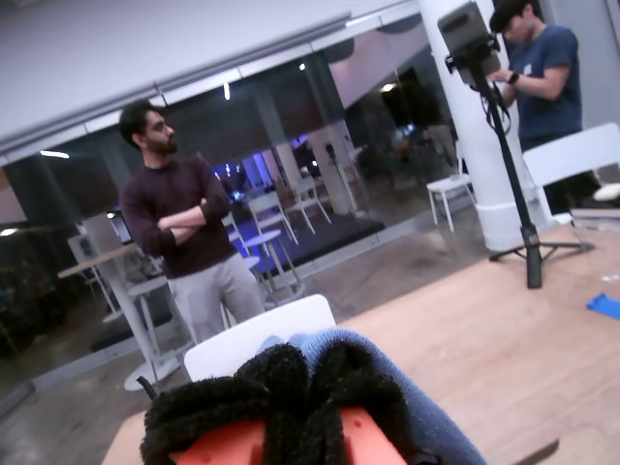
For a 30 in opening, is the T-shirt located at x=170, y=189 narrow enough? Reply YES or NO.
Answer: YES.
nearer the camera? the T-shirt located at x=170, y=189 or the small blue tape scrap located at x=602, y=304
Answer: The small blue tape scrap.
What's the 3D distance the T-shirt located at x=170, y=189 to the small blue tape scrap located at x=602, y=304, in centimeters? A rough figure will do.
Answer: ~139 cm.
